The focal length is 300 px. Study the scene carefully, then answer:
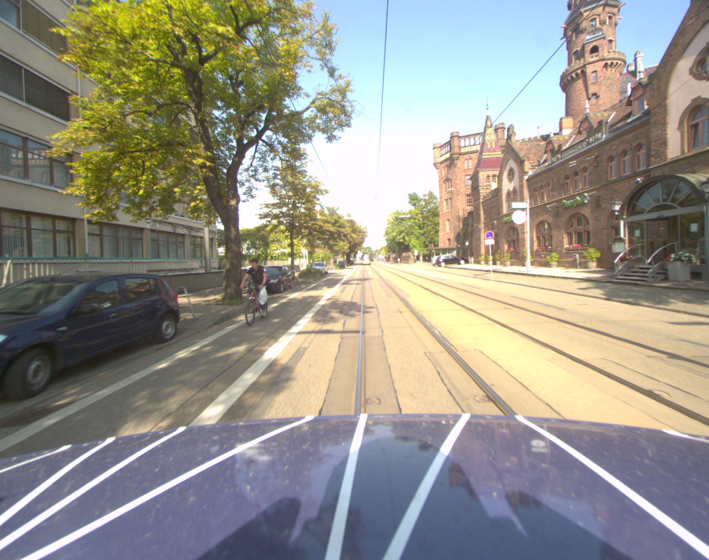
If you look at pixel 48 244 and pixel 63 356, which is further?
pixel 48 244

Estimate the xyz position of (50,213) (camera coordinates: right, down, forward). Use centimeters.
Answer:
(-1746, -390, 1786)

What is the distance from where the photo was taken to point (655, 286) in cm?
1115

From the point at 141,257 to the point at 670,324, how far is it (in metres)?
31.2

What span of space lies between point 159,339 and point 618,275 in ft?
56.5

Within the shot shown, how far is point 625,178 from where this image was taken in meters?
16.3

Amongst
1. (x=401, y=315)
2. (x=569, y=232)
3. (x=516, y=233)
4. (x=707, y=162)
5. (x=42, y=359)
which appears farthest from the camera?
(x=516, y=233)

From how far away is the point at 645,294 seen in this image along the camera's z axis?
10526 millimetres

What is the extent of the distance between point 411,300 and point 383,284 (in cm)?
712

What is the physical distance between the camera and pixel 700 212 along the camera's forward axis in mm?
10635

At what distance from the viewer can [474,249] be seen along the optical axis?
132 ft

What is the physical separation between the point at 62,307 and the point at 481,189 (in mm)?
39422

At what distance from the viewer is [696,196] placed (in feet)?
34.6

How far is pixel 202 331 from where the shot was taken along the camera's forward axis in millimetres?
8083

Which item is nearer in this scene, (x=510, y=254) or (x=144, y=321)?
(x=144, y=321)

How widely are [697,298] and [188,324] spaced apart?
1546 cm

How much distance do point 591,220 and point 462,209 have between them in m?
34.7

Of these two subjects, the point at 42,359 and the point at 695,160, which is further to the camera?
the point at 695,160

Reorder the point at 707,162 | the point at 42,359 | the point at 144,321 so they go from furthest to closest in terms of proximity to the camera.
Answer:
the point at 707,162 > the point at 144,321 > the point at 42,359

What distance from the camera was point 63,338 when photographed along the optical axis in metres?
4.47

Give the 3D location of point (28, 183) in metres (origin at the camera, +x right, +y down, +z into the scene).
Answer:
(-17.60, -5.25, 16.77)

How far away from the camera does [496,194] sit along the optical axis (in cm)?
3231

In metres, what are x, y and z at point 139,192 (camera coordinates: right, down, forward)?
(-8.01, -3.29, 11.45)
